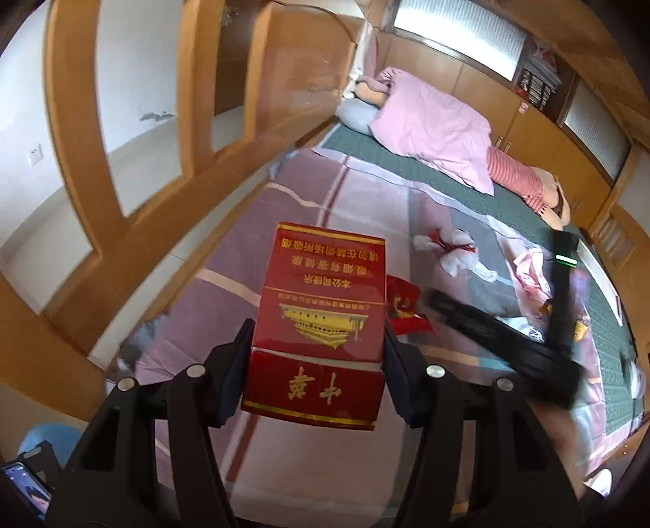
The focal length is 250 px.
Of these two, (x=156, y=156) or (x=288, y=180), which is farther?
(x=156, y=156)

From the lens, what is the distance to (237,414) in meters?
0.188

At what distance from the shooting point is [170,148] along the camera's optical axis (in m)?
1.178

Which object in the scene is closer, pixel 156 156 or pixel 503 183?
pixel 503 183

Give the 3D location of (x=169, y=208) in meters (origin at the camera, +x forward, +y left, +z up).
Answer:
(0.231, 0.156, 0.057)

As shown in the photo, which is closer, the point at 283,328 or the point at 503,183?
the point at 283,328

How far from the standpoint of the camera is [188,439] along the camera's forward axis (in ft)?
0.150

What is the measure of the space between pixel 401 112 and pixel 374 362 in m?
0.800

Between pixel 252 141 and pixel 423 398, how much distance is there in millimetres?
388

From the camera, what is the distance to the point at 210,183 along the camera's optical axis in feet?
0.952

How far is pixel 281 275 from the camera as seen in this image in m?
0.111

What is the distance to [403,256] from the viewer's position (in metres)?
0.380

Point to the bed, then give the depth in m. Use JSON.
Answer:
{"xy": [357, 195], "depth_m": 0.473}

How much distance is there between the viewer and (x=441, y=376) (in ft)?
0.231

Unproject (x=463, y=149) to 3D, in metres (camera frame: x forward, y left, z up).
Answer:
(0.672, -0.501, 0.377)

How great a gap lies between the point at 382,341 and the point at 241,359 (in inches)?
2.34

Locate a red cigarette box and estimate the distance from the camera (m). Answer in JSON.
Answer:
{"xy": [319, 321], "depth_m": 0.103}

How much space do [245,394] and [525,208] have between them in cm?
120.7

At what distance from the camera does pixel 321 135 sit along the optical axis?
2.270 ft
